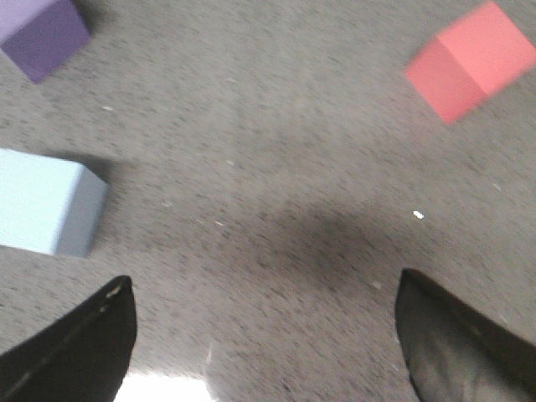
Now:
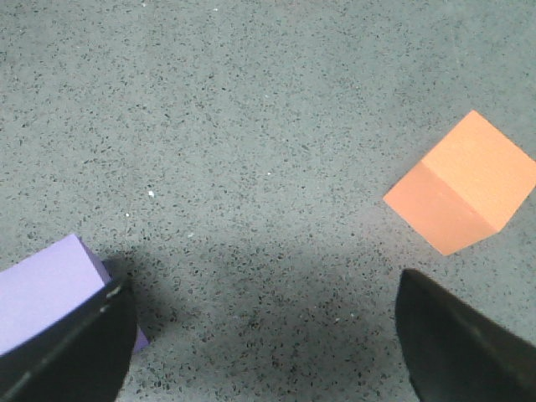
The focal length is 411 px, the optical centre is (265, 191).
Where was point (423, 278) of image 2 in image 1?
on the gripper
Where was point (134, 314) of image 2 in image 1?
on the gripper
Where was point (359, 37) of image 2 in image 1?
[494, 204]
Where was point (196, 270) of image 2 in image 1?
out of view
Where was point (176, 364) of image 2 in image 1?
out of view
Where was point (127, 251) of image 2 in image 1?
out of view
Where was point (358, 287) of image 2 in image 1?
out of view
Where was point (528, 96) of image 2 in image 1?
out of view
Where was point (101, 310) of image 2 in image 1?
on the gripper
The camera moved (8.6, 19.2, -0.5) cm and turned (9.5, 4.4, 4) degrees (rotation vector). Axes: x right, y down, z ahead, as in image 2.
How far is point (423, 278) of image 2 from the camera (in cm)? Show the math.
Same point in image 1: it moves with the camera, so can't triangulate
Depth by eye ≈ 10.7 cm
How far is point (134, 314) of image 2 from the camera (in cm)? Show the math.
Same point in image 1: it moves with the camera, so can't triangulate
Depth by eye ≈ 11.0 cm
